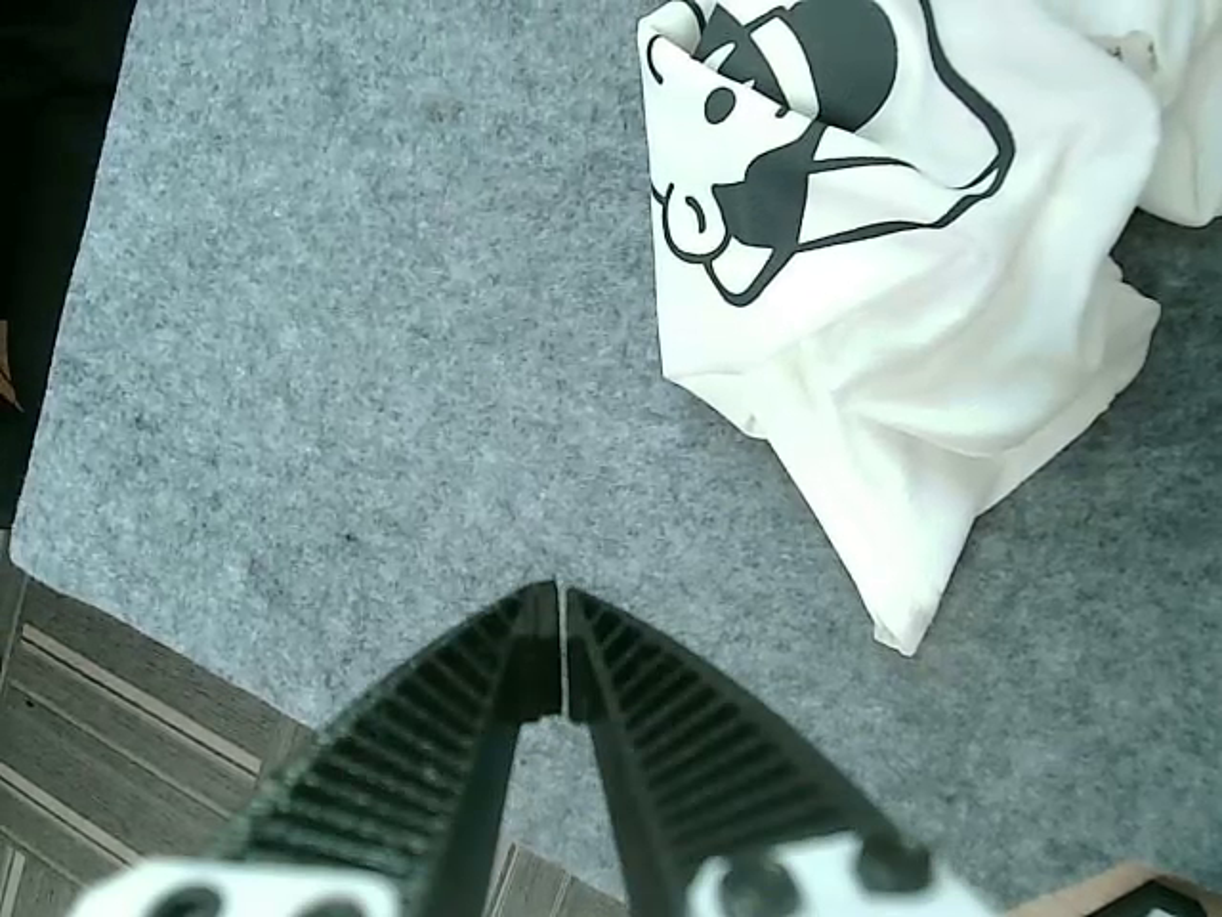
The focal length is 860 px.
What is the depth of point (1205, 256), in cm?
23.4
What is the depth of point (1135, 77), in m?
0.189
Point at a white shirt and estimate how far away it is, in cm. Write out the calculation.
Pixel: (917, 325)
Opposite edges: (659, 327), (1154, 327)
Apparent span = 1154 - 659 = 495 px
Actual span ≈ 13.2 cm
Depth = focal length · actual span / apparent span = 860 · 13.2 / 495 = 22.9 cm
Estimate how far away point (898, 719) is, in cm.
26.7
